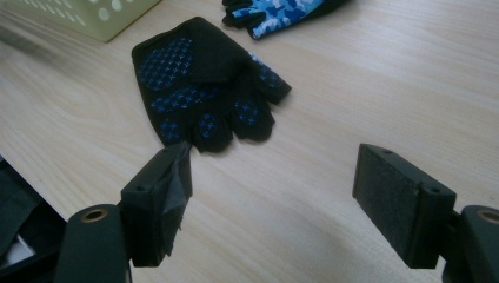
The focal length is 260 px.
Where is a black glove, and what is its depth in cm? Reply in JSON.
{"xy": [206, 84], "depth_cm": 17.6}
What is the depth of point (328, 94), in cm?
17.2
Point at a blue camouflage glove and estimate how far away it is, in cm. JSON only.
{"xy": [264, 15], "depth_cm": 20.9}
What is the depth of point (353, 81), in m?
0.17
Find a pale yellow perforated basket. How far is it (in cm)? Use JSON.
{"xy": [98, 18], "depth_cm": 21.4}
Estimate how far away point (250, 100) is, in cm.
16.5
